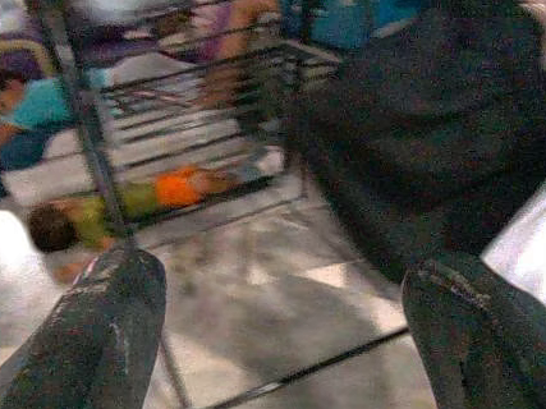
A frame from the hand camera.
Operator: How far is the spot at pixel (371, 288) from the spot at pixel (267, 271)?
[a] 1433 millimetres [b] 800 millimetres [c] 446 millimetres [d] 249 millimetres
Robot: [d]
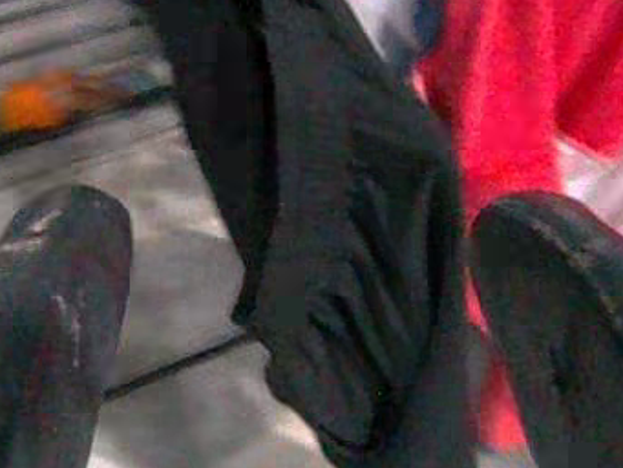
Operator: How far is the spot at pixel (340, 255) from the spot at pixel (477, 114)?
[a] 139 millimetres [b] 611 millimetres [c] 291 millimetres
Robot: [a]
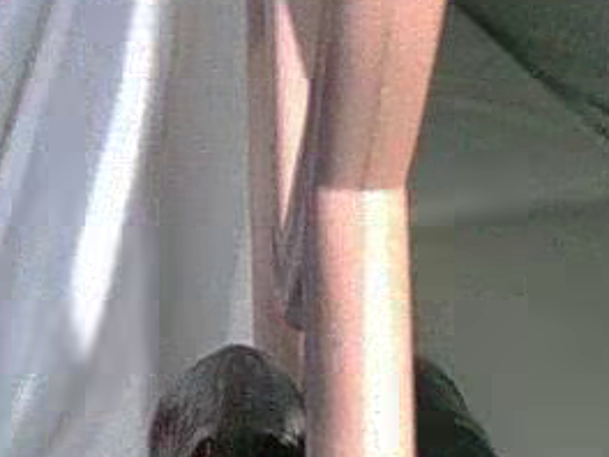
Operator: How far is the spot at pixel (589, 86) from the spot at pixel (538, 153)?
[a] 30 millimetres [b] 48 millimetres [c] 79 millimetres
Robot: [c]
